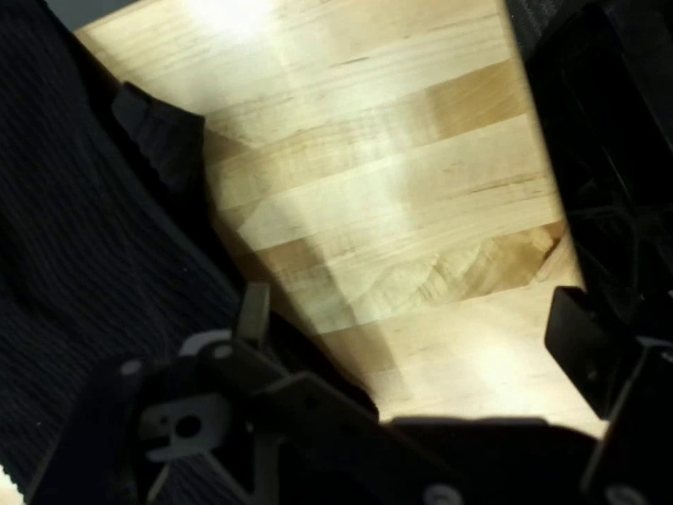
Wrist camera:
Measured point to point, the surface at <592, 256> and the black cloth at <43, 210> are 60.9cm apart.
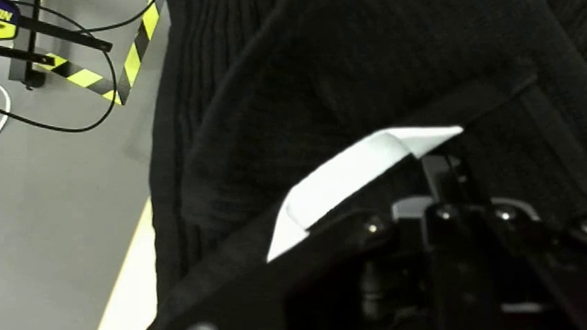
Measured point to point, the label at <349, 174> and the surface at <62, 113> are 159.7cm apart.
